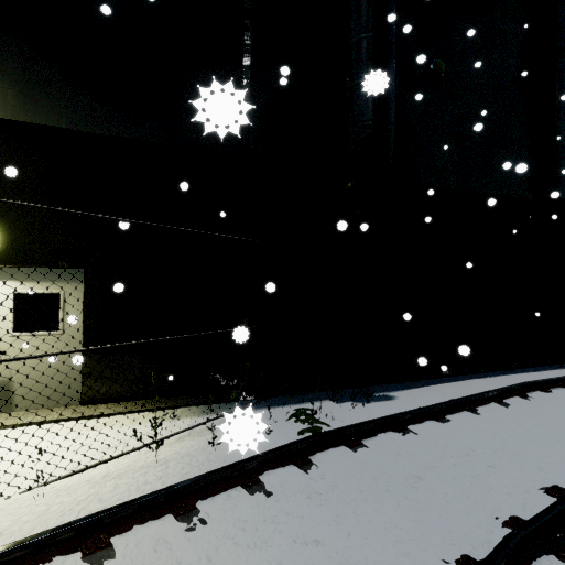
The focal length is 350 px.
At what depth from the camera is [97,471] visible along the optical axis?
3.93 metres

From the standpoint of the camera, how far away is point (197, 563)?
8.38 ft

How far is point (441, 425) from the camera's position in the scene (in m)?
5.33

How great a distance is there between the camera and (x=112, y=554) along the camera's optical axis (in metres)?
2.60

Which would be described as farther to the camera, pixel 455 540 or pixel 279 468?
pixel 279 468

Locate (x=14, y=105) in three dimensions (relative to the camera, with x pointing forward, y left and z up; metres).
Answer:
(5.75, 4.62, 3.04)

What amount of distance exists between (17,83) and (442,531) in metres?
8.50

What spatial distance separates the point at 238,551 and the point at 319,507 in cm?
88

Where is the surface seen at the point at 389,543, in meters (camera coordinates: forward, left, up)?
(2.85, -0.82, -2.04)

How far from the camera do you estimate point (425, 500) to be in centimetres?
341

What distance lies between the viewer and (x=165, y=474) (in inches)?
147

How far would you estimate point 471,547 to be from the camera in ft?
9.21

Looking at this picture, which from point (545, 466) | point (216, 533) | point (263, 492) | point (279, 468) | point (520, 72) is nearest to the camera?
point (216, 533)

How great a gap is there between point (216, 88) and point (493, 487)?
14.5 feet

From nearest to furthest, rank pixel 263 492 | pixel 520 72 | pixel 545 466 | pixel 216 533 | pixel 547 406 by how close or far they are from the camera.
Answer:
1. pixel 216 533
2. pixel 263 492
3. pixel 545 466
4. pixel 547 406
5. pixel 520 72

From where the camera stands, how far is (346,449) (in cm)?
438

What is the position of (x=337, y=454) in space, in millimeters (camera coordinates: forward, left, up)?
(4268, -634, -2041)

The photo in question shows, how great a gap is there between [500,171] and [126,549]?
1251cm

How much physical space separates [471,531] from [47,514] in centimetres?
360

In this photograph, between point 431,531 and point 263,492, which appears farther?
point 263,492

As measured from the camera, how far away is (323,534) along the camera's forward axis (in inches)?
115

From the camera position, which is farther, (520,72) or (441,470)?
(520,72)

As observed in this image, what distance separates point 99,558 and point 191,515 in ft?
2.44
